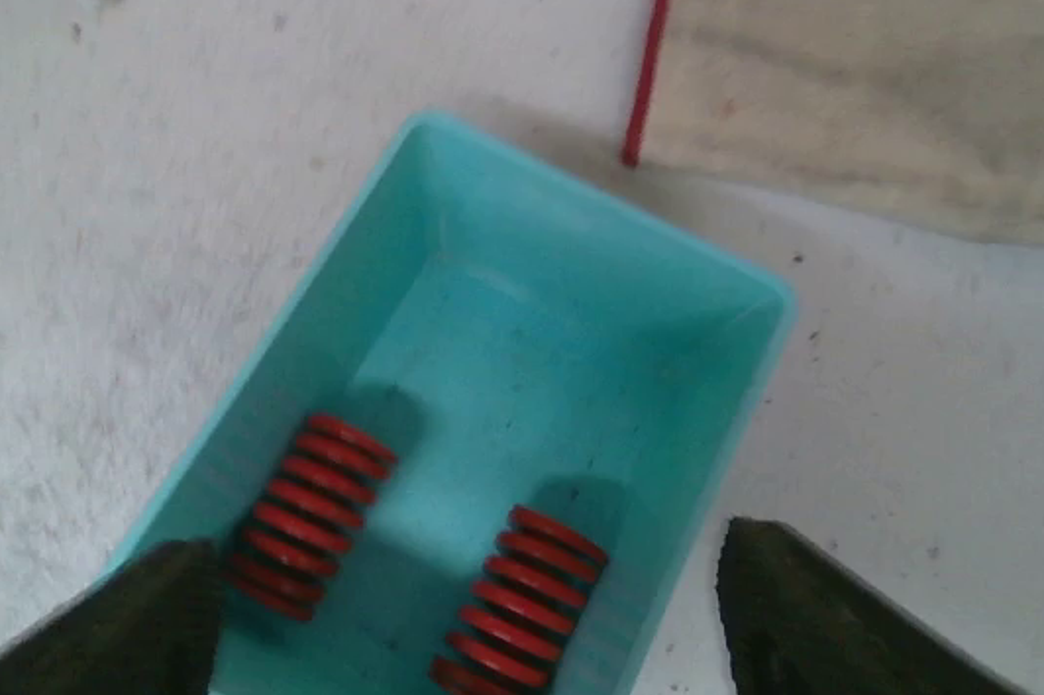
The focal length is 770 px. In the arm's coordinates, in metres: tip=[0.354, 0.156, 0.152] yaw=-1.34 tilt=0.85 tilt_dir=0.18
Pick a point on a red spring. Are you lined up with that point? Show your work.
Red spring: pixel (534, 589)
Spot straight below the gripper: (435, 589)
Gap right in the picture ≈ 0.025 m
Gap up in the picture ≈ -0.001 m
Picture right, in the arm's axes = (cos(yaw), sin(yaw)) = (cos(-1.34), sin(-1.34)) = (0.229, -0.973)
Picture up, in the arm's axes = (-sin(yaw), cos(yaw)) = (0.973, 0.229)
Move = gap right * picture right + gap up * picture up = 0.025 * (0.229, -0.973) + (-0.001) * (0.973, 0.229) = (0.005, -0.025) m
Goal = tip + move = (0.354, 0.156) + (0.005, -0.025) = (0.359, 0.131) m
Length of the move = sqrt(0.005^2 + (-0.025)^2) = 0.025 m
Lined up (within 0.02 m)? 0.025 >= 0.02, so no
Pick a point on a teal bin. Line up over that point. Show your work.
Teal bin: pixel (552, 350)
Spot straight below the gripper: (435, 589)
Gap right in the picture ≈ 0.037 m
Gap up in the picture ≈ 0.074 m
Picture right, in the arm's axes = (cos(yaw), sin(yaw)) = (cos(-1.34), sin(-1.34)) = (0.229, -0.973)
Picture up, in the arm's axes = (-sin(yaw), cos(yaw)) = (0.973, 0.229)
Move = gap right * picture right + gap up * picture up = 0.037 * (0.229, -0.973) + 0.074 * (0.973, 0.229) = (0.080, -0.019) m
Goal = tip + move = (0.354, 0.156) + (0.080, -0.019) = (0.434, 0.137) m
Length of the move = sqrt(0.080^2 + (-0.019)^2) = 0.082 m
Already lined up (within 0.02 m)? 0.082 >= 0.02, so no
